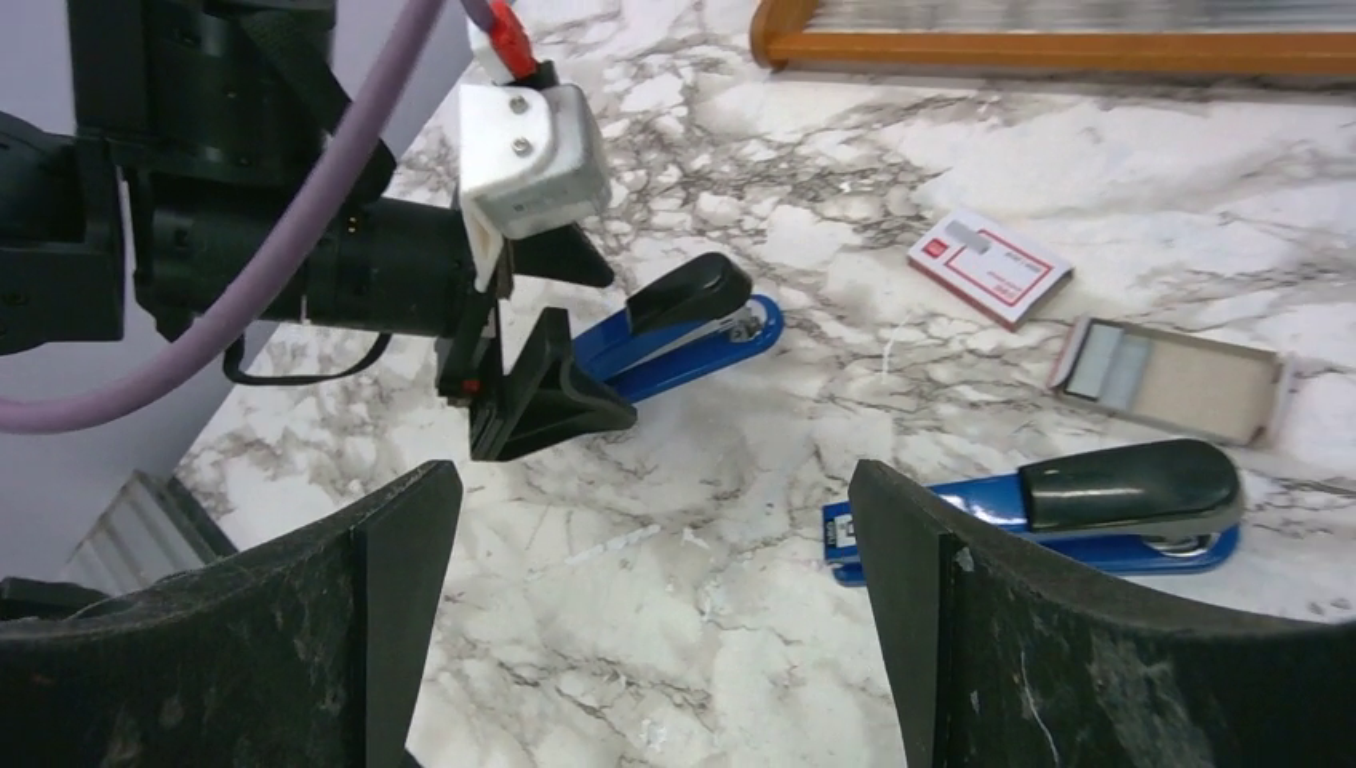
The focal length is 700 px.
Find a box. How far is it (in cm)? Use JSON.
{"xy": [990, 264], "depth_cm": 33.8}
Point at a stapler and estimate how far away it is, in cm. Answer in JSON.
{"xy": [694, 324], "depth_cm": 36.2}
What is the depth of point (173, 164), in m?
0.222
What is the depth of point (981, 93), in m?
0.398
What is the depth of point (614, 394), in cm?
33.9
